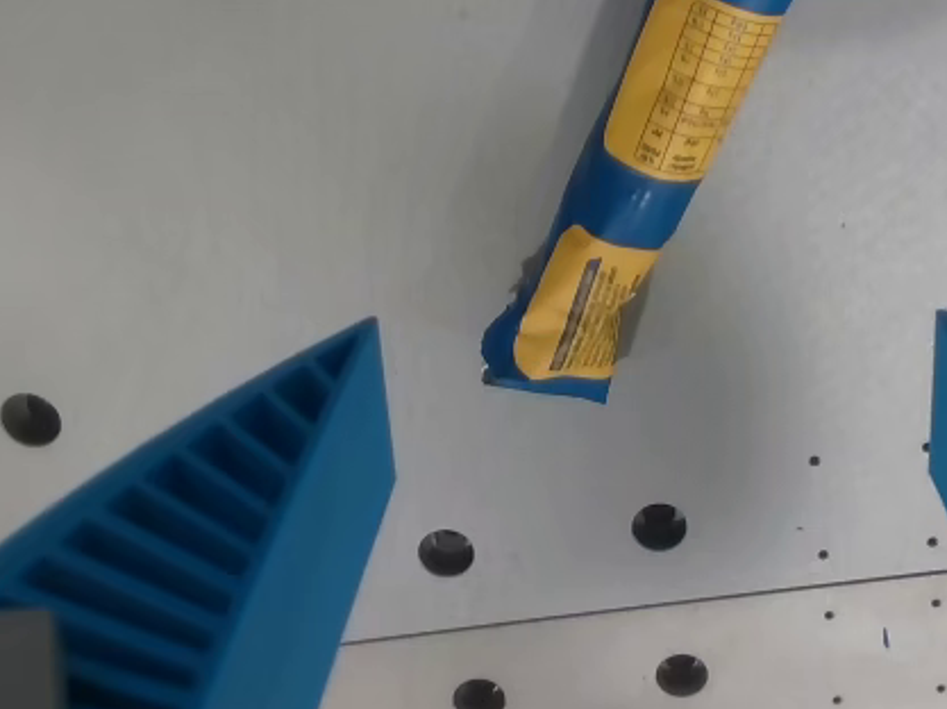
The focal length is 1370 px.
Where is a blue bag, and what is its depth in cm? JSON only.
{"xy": [657, 139], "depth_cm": 35.6}
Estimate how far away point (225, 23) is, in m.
0.375
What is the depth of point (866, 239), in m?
0.409
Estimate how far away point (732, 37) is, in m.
0.345
